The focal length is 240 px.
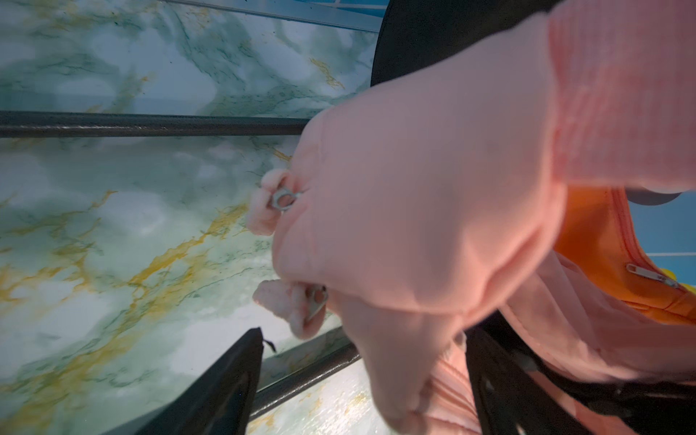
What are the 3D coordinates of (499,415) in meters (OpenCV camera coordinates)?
(0.045, 0.064, 0.078)

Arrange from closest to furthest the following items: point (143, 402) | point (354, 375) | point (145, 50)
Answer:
point (143, 402)
point (145, 50)
point (354, 375)

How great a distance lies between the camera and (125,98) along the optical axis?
0.529 ft

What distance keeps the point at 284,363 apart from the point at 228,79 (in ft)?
0.701

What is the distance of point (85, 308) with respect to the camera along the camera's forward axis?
0.137 m

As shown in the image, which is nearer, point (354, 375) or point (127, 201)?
point (127, 201)

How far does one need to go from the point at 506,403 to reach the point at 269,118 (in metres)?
0.214

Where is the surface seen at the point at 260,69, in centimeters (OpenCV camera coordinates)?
(-8.7, -11.1, 21.2)

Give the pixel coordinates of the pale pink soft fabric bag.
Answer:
(414, 189)

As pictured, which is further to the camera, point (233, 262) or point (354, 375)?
point (354, 375)

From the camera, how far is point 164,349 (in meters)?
0.152

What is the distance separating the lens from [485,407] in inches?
3.25

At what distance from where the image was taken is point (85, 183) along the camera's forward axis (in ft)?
0.476

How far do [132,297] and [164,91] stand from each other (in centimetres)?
13.1

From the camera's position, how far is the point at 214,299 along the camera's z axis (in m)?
0.169

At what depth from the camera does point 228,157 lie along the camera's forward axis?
18.7 centimetres

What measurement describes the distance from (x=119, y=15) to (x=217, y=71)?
0.063m

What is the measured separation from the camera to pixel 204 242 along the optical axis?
0.560 feet
